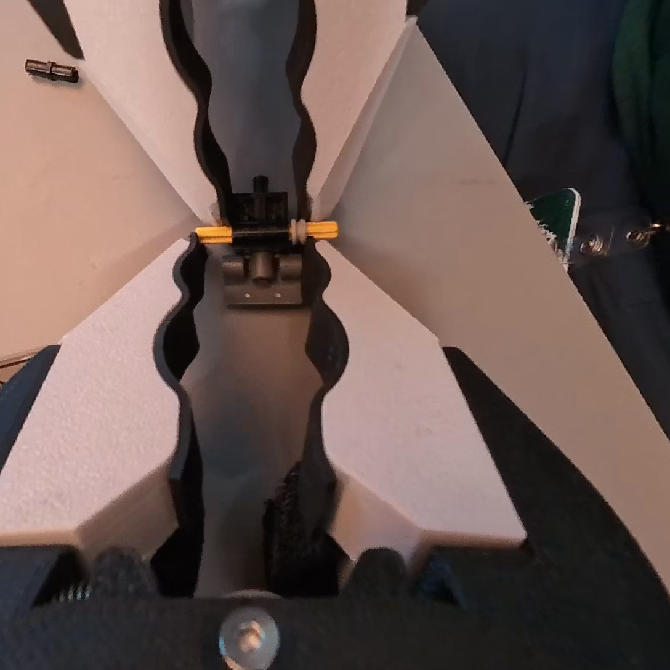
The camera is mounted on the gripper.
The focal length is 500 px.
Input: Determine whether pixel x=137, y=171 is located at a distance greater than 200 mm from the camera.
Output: no
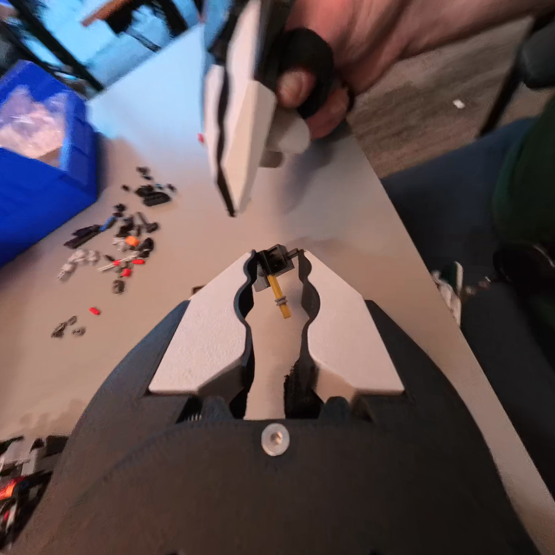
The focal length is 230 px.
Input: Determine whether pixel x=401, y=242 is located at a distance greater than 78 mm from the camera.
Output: yes
